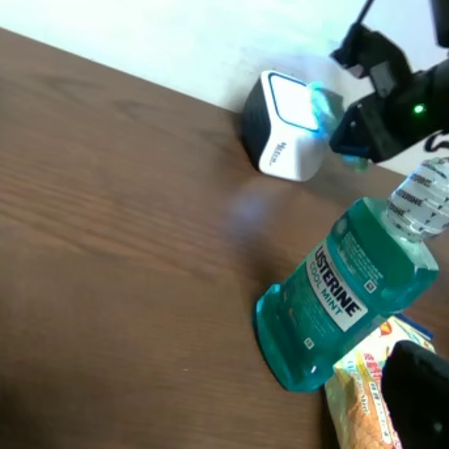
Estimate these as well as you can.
The horizontal offset in the image from the tool tip to the scanner is 12 cm to the right.
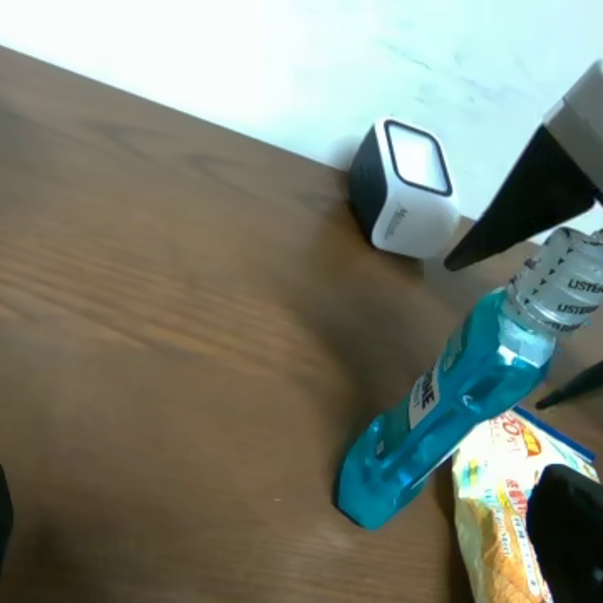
The horizontal offset in the image from the tool tip to the tilted blue plastic mouthwash bottle at (444, 404) is 8 cm to the right.
